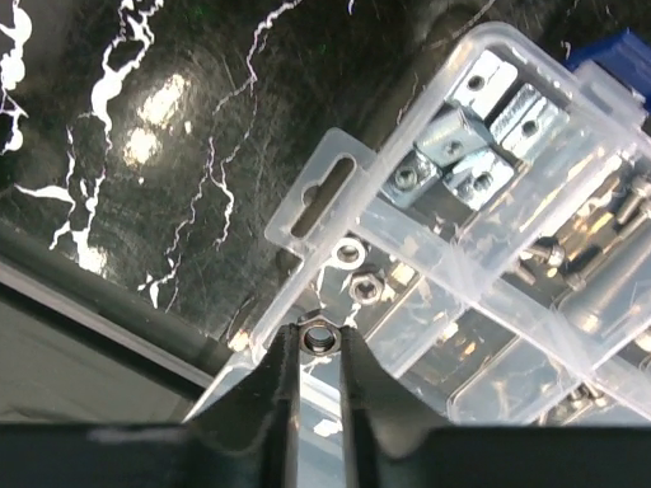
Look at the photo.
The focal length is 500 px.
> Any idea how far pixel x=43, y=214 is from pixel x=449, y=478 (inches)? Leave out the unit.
8.4
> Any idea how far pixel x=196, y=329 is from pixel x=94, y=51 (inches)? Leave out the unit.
4.7
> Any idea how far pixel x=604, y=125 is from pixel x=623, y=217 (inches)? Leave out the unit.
2.2
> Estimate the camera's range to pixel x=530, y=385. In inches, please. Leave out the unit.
7.4
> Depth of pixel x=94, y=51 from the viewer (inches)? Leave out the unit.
6.9
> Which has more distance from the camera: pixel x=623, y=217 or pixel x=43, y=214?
pixel x=43, y=214
